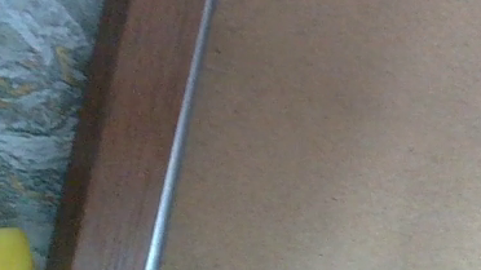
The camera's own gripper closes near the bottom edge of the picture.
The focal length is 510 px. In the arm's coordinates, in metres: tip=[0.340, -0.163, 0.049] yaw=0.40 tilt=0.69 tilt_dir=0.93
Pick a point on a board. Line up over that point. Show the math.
Board: at (422, 53)
Spot straight below the gripper: (188, 195)
Offset right in the picture ≈ 0.078 m
Offset up in the picture ≈ 0.031 m
Picture right, in the arm's axes = (cos(yaw), sin(yaw)) = (cos(0.40), sin(0.40)) = (0.921, 0.389)
Picture up, in the arm's axes = (-sin(yaw), cos(yaw)) = (-0.389, 0.921)
Move = offset right × picture right + offset up × picture up = 0.078 × (0.921, 0.389) + 0.031 × (-0.389, 0.921) = (0.060, 0.059) m
Target = tip + move = (0.340, -0.163) + (0.060, 0.059) = (0.400, -0.104) m
Length of the move = √(0.060² + 0.059²) = 0.084 m
Lined up before moving (within 0.02 m)? 0.084 ≥ 0.02, so no
